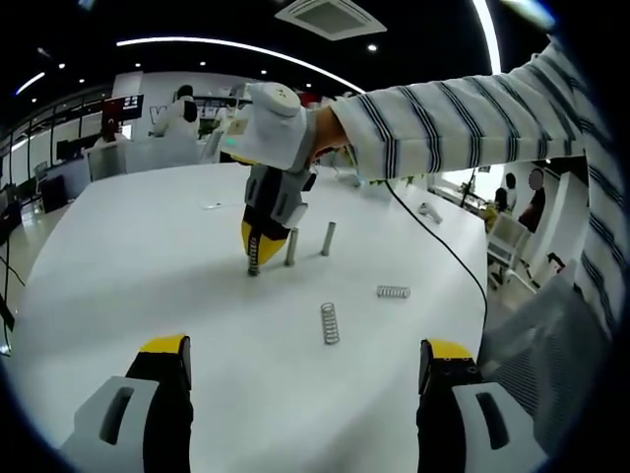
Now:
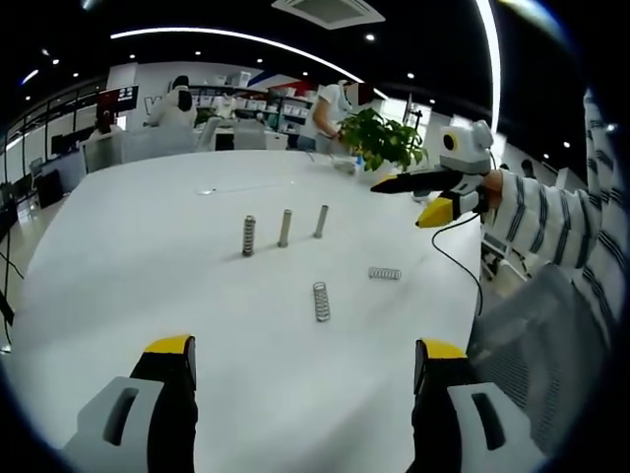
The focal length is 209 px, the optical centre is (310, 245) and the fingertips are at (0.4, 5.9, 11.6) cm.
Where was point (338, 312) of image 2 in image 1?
[346, 333]
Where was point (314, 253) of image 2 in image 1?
[322, 272]
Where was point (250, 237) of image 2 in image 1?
[256, 256]
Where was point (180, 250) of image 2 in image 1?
[183, 267]
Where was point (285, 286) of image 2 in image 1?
[293, 307]
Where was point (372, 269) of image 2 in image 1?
[380, 287]
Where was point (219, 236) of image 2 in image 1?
[223, 252]
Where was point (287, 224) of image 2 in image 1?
[294, 242]
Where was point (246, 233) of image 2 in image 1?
[252, 251]
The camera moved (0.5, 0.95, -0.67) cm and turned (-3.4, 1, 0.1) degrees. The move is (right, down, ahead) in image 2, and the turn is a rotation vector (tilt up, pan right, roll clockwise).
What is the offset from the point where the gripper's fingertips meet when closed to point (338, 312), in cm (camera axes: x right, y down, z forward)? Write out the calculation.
In image 1: (346, 333)
Lens distortion: small
Without the rotation = (346, 333) rotated by (3.4, -1, -0.1) degrees = (342, 318)
Disparity in y = 318 - 312 = 6 px, too small to triangulate
Depth by eye ~ 23.2 cm
Right of the camera ~ 3.3 cm
Down from the camera ~ 7.7 cm
Offset = (right, down, depth) - fingertips = (3.3, 7.7, 23.2) - (0.4, 5.9, 11.6) = (2.9, 1.8, 11.6) cm
Between the fingers? no
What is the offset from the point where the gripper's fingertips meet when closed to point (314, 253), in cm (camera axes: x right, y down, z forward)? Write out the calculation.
In image 1: (322, 272)
Lens distortion: small
Without the rotation = (322, 272) rotated by (3.4, -1, -0.1) degrees = (318, 259)
Disparity in y = 259 - 253 = 6 px, too small to triangulate
Depth by eye ~ 32.4 cm
Right of the camera = (x - centre x) * depth / focal length = (314 - 310) * 32.4 / 209 = 0.6 cm
Down from the camera = (y - centre y) * depth / focal length = (253 - 245) * 32.4 / 209 = 1.2 cm
Offset = (right, down, depth) - fingertips = (0.6, 1.2, 32.4) - (0.4, 5.9, 11.6) = (0.2, -4.7, 20.8) cm
Between the fingers? no
